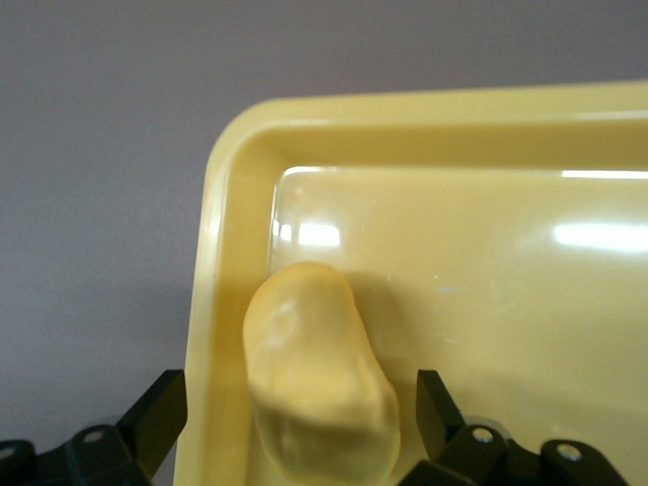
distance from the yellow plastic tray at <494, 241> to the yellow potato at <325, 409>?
10.6 centimeters

